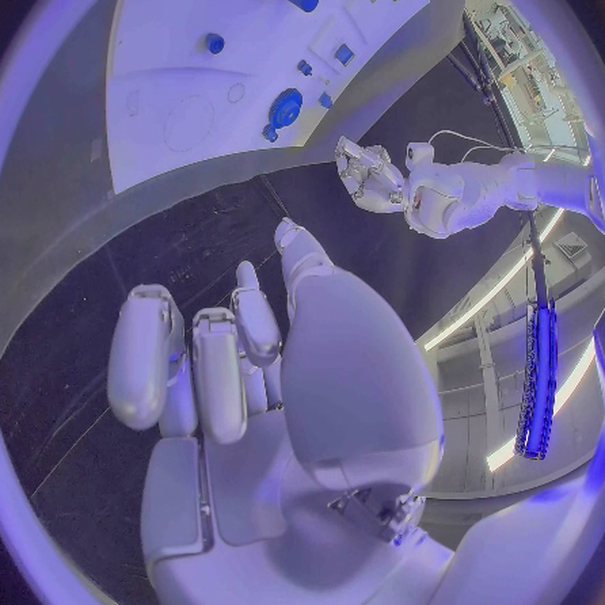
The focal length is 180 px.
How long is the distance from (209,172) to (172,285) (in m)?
0.513

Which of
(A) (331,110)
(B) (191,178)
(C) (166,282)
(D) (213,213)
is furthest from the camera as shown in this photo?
(D) (213,213)

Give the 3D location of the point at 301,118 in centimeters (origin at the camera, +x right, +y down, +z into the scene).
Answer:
(0.0, -28.7, 28.8)

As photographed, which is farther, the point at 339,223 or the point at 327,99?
the point at 339,223

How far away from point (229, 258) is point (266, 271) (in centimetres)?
17.6

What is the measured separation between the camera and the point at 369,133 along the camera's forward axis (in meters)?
0.603

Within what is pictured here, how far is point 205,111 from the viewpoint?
0.478ft

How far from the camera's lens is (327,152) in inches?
21.05

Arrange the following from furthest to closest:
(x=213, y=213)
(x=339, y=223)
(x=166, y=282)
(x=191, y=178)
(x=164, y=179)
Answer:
(x=339, y=223)
(x=213, y=213)
(x=166, y=282)
(x=191, y=178)
(x=164, y=179)

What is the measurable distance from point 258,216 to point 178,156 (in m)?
0.745

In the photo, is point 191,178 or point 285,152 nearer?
point 191,178

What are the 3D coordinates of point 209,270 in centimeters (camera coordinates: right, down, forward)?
(-38.0, -10.4, 68.9)

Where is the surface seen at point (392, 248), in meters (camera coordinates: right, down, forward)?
(0.517, -0.244, 0.960)

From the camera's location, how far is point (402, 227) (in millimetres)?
906

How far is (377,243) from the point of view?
3.183ft

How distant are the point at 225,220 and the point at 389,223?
2.798 feet

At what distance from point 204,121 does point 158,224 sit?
0.647 metres

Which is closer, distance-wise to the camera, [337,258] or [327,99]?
[327,99]

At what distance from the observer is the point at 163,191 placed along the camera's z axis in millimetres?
193

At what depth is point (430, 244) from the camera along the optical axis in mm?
899

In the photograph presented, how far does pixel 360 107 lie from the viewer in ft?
1.260

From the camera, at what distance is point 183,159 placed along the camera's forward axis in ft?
0.586

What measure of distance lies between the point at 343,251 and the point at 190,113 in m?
0.962
